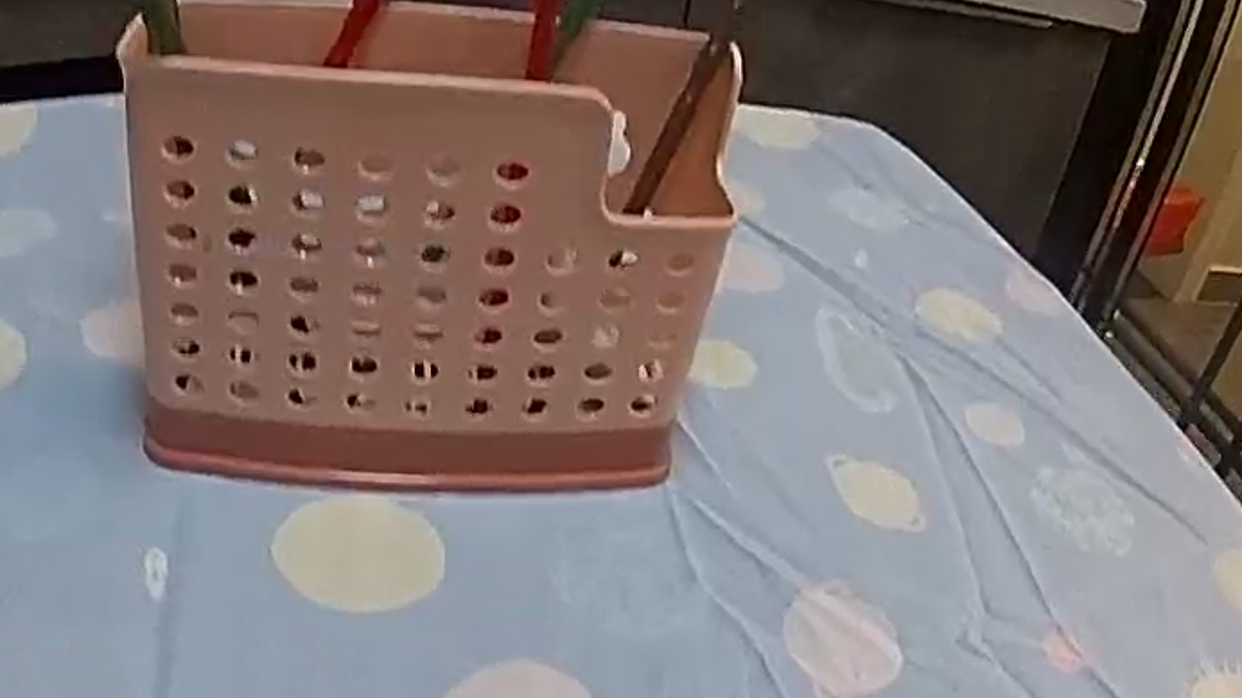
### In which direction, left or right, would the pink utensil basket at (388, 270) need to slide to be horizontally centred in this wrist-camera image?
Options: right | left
right

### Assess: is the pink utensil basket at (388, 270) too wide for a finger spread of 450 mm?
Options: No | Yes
No

